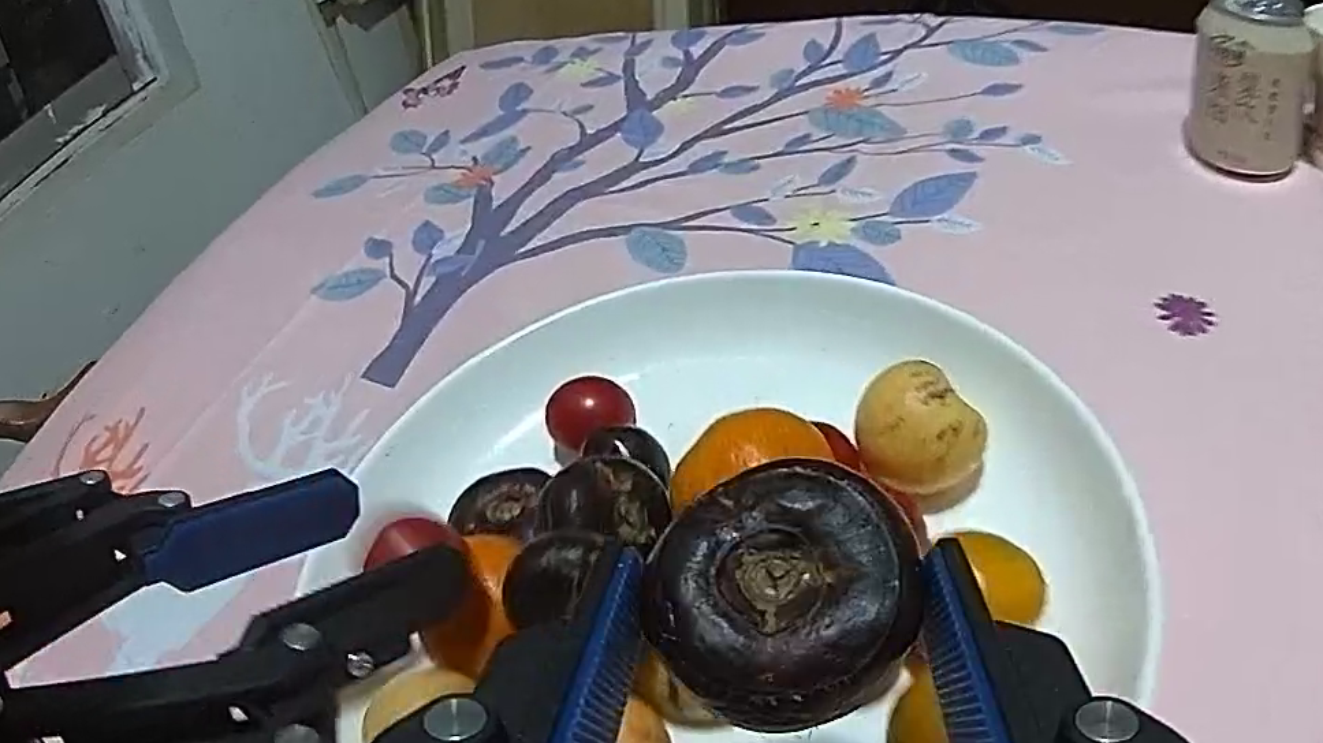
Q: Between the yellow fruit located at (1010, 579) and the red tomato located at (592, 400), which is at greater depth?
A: The red tomato
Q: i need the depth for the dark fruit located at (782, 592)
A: 0.118 m
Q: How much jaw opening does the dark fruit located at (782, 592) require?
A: 0.041 m
